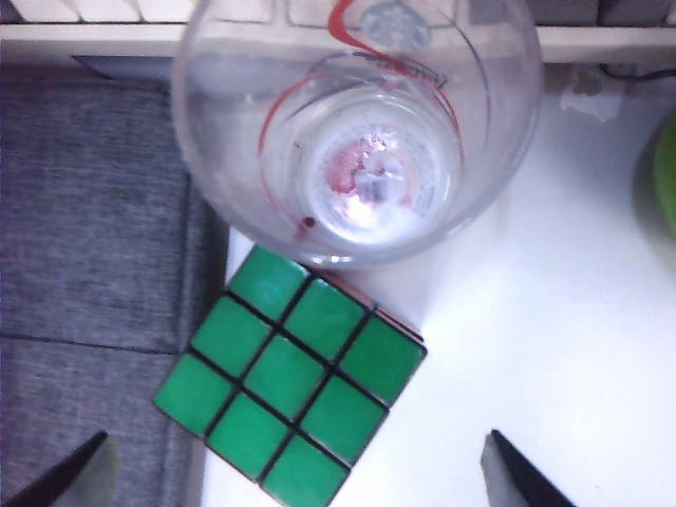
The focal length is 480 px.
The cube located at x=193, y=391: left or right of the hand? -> left
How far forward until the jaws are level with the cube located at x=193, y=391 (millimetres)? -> roughly 54 mm
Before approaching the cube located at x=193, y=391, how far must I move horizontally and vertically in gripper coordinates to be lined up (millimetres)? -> 44 mm left; 46 mm down
